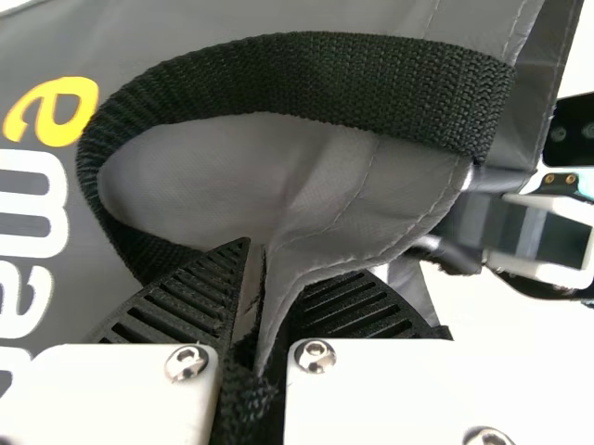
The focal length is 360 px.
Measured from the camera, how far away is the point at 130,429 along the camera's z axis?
6.1 centimetres

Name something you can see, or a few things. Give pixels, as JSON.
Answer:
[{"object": "handle", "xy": [306, 83]}]

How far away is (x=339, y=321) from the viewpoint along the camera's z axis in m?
0.09
